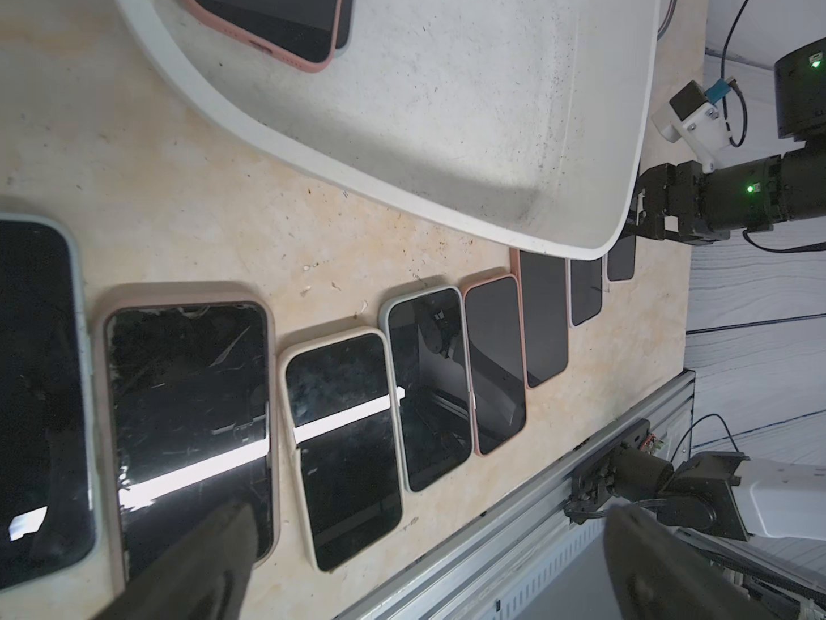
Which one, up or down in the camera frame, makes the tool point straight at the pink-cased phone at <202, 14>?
up
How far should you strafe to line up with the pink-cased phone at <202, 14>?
left 4.0 in
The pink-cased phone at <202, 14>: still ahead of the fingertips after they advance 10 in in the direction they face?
no
